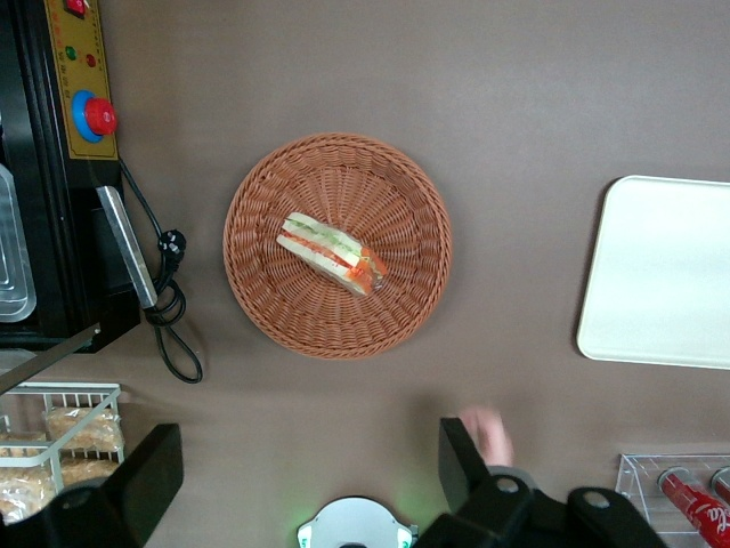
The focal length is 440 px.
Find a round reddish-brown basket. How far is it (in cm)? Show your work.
Position in the image: (343, 172)
Edges: (222, 246), (451, 246)
Apparent size = 451 - 222 = 229 px
Actual size ≈ 29.4 cm
Depth = focal length × actual size / apparent size = 440 × 29.4 / 229 = 56.5 cm
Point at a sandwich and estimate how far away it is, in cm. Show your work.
Position in the image: (332, 252)
Edges: (320, 270), (344, 233)
Apparent size = √((344 - 320)² + (270 - 233)²) = 44 px
Actual size ≈ 5.1 cm
Depth = focal length × actual size / apparent size = 440 × 5.1 / 44 = 51.0 cm
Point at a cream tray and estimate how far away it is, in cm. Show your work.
Position in the image: (663, 274)
Edges: (652, 363), (665, 179)
Apparent size = √((665 - 652)² + (363 - 179)²) = 184 px
Actual size ≈ 26.8 cm
Depth = focal length × actual size / apparent size = 440 × 26.8 / 184 = 64.1 cm
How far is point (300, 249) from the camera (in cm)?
55.7
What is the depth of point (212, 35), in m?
0.563
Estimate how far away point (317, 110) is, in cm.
58.2
